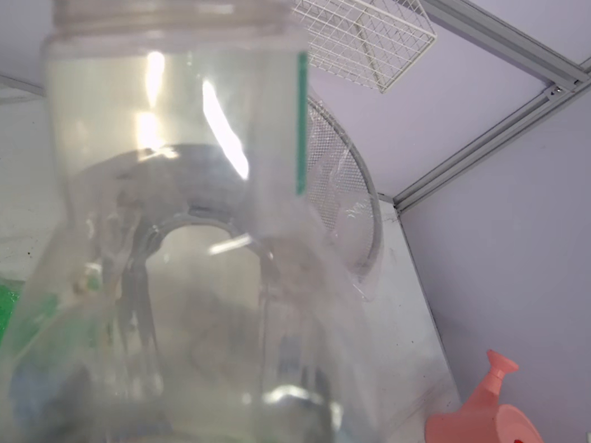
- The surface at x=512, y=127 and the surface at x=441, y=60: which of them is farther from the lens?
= surface at x=512, y=127
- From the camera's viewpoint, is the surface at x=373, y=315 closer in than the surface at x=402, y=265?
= Yes.
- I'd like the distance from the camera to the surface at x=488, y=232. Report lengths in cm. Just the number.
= 88.2
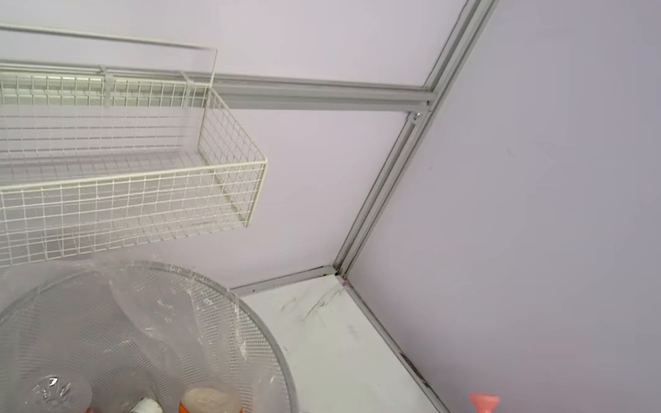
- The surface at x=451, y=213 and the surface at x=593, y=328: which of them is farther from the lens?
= surface at x=451, y=213
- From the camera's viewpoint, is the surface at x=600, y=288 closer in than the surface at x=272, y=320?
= Yes.
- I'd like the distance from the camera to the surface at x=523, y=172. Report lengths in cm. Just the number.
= 71.9
